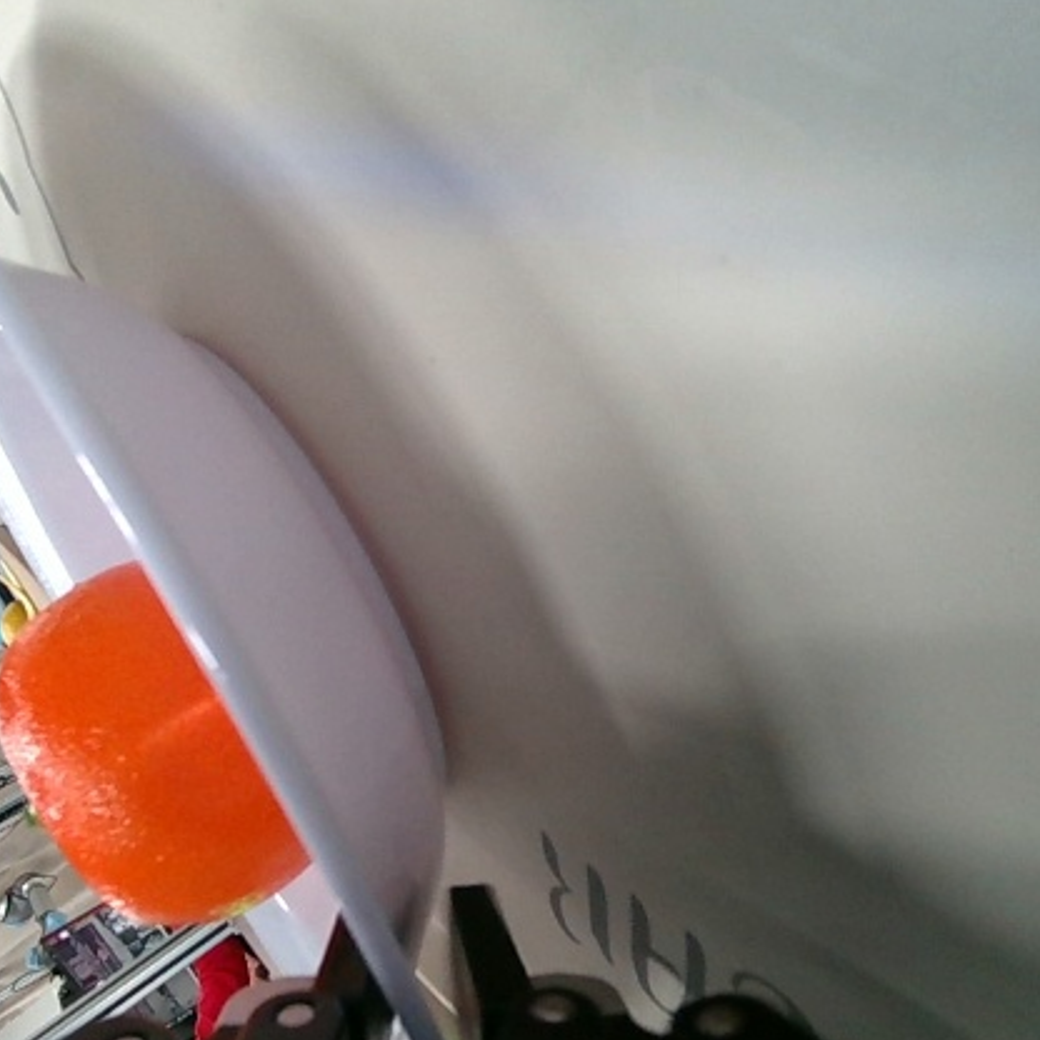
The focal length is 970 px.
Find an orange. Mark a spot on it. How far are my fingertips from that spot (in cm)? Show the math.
Where the fingertips would meet: at (427, 931), depth ≈ 16.4 cm
Orange: at (126, 751), depth ≈ 16.1 cm
Ahead = object depth - fingertip depth = 16.1 - 16.4 = -0.3 cm
Right of the fingertips ≈ -5.0 cm
Down from the fingertips ≈ -3.1 cm
Distance = √(ahead² + right² + down²) = √((-0.3)² + (-5.0)² + (-3.1)²) = 5.9 cm
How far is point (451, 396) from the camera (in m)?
0.11
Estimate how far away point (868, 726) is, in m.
0.08
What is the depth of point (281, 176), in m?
0.12
